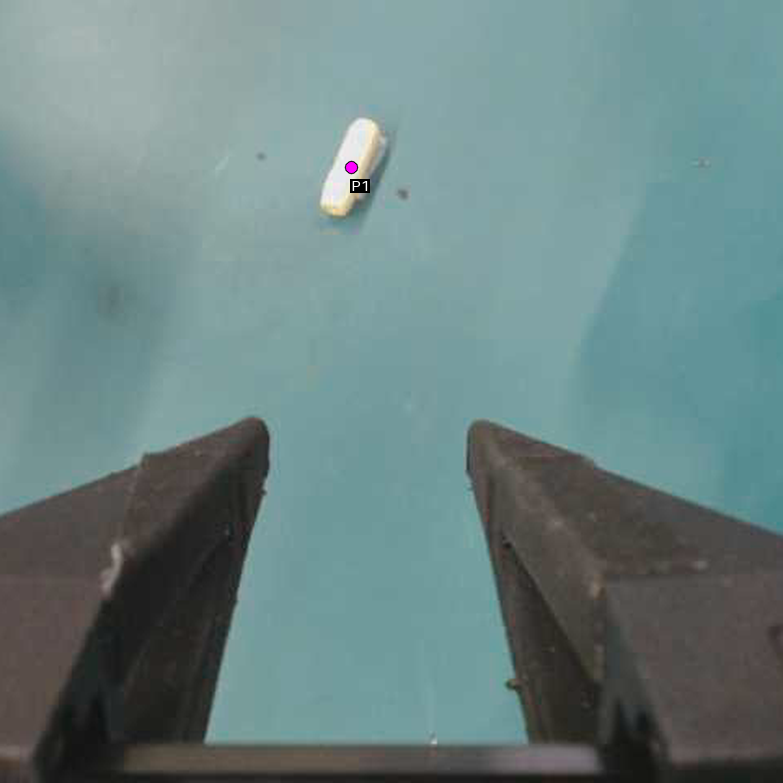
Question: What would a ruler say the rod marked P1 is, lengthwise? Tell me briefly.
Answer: I make the rod marked P1 about 1.0 in.

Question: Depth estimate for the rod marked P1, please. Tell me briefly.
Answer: Roughly 10.1 in from the viewpoint.

